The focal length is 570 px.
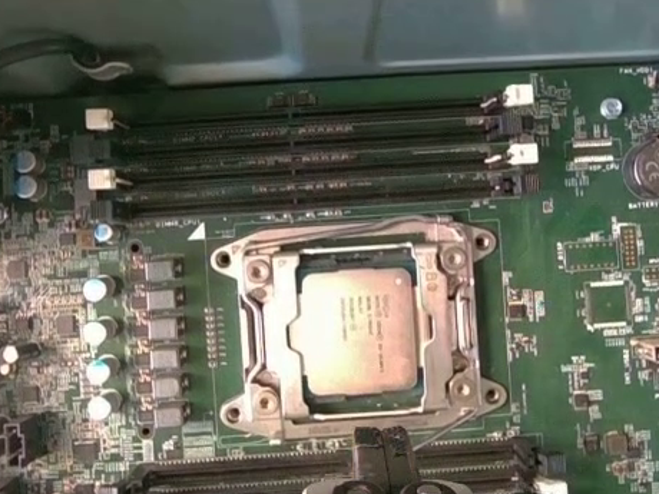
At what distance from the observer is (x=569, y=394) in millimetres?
205

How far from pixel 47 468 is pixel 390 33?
191 mm

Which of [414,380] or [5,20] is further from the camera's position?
[414,380]

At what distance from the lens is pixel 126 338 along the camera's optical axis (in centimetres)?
20.6

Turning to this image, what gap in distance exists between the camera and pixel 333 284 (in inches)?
7.76

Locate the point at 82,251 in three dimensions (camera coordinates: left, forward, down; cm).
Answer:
(8.9, 20.6, 0.1)

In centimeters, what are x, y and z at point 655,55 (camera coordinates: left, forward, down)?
(-11.8, 19.8, -7.0)

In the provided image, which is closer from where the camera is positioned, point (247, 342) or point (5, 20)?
point (5, 20)

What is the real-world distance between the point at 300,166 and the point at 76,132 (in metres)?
0.08

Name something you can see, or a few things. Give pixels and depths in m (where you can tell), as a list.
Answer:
- silvery cpu cover (462, 308): 0.197 m
- thin wire locking lever (387, 225)
- green motherboard (606, 308): 0.204 m
- coin battery (652, 163): 0.198 m

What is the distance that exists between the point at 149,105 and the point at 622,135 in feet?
0.57

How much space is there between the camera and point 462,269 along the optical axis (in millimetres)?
199

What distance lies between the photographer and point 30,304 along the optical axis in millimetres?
207

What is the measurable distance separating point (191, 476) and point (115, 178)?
0.11m

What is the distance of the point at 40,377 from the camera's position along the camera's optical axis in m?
0.21

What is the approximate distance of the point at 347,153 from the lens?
0.20 metres

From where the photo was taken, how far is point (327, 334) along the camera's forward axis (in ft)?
0.65
